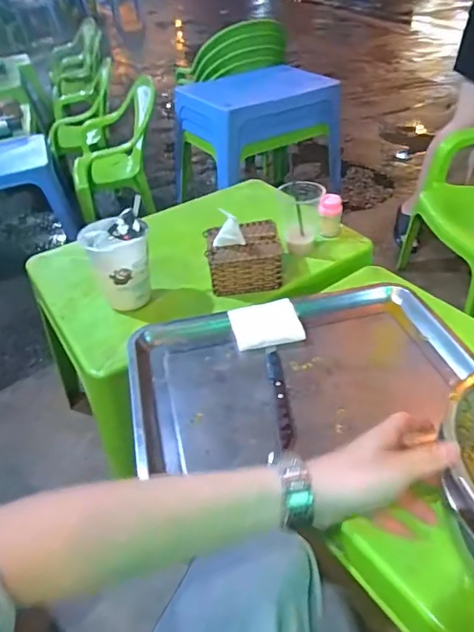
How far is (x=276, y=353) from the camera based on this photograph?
2.230 ft

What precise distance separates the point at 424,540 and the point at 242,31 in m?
2.06

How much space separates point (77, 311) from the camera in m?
0.74

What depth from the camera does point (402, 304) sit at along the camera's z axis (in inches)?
29.14

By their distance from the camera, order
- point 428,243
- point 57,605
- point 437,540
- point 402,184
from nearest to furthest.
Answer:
1. point 437,540
2. point 57,605
3. point 428,243
4. point 402,184

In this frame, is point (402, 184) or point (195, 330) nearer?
point (195, 330)

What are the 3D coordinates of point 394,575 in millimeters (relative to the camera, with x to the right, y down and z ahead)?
(164, 271, 463)

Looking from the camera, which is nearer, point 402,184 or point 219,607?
point 219,607

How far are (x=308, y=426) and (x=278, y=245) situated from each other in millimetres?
325

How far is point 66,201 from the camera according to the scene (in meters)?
1.83

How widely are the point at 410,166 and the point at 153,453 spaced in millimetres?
2482

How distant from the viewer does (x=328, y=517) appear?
1.076 ft

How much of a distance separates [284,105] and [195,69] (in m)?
0.54

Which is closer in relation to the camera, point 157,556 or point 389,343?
point 157,556

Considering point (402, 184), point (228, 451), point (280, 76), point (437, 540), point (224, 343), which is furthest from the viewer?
point (402, 184)

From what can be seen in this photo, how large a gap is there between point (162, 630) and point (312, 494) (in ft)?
0.81

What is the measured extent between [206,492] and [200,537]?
33mm

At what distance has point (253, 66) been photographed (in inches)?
76.53

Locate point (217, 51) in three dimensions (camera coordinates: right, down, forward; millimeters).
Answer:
(-86, -1157, 1915)

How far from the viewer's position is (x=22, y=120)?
191.1cm

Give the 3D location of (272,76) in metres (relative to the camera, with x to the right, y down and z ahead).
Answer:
(0.154, -1.031, 1.887)

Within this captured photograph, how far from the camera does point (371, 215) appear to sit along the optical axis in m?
2.10

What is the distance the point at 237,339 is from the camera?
68.9 centimetres
